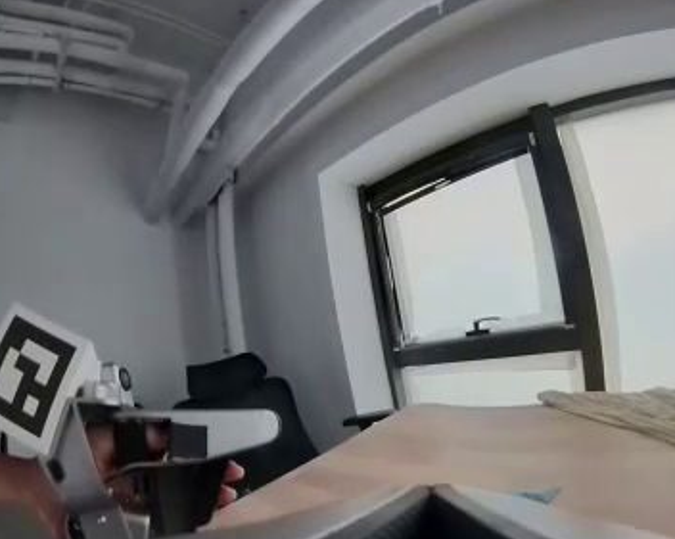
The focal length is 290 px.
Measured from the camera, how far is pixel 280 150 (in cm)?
161.4

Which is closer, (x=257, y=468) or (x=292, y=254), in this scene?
(x=257, y=468)

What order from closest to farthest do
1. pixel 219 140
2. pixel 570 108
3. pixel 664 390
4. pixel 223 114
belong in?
pixel 664 390 → pixel 570 108 → pixel 219 140 → pixel 223 114

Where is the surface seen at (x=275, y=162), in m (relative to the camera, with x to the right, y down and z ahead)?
(-0.359, -0.601, 1.701)

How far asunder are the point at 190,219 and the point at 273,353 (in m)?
1.14

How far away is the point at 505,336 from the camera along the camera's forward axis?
39.25 inches

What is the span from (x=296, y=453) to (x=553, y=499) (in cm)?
104.3

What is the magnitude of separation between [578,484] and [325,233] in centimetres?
125.7

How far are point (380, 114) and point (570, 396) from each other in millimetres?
1231

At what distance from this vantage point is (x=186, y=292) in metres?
1.98

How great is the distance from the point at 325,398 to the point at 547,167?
1360 millimetres

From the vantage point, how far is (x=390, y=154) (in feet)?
4.29

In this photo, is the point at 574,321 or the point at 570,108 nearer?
the point at 574,321

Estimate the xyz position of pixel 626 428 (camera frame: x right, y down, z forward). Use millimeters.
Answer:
(574, 302, 335)

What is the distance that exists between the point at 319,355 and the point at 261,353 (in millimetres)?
555

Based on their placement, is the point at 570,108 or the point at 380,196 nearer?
the point at 570,108

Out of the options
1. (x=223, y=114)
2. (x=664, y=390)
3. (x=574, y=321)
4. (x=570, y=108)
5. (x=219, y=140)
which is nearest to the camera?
(x=664, y=390)

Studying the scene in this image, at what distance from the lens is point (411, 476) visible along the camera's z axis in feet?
1.50

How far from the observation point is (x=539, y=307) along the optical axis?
37.27 inches

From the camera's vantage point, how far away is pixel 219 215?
69.12 inches

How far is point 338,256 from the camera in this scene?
135.6 centimetres

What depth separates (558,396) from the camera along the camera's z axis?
58.6cm

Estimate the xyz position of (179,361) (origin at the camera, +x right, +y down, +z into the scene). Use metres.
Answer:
(-1.032, 0.530, 1.788)
